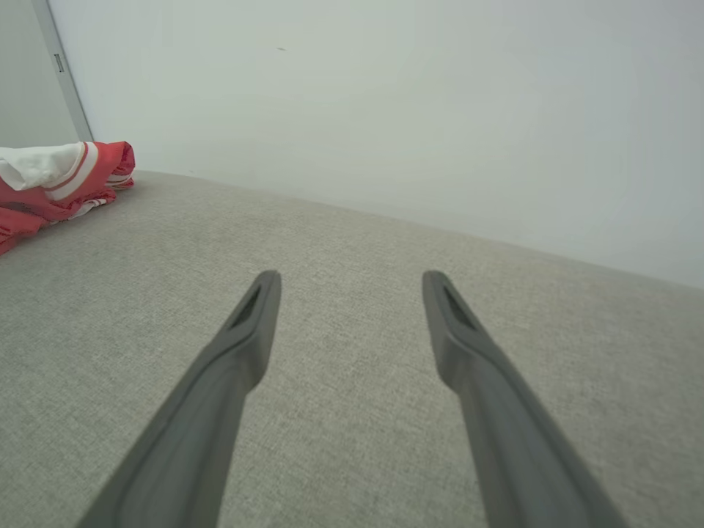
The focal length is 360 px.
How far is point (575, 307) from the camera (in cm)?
24.4
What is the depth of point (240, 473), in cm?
14.9
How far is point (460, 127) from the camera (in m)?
0.46
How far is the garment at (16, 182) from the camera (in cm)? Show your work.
True size ≈ 7.6 cm
Edges: (9, 149), (28, 235)
Apparent size = √((28 - 9)² + (235 - 149)²) = 88 px
Depth = focal length × true size / apparent size = 360 × 7.6 / 88 = 31.1 cm
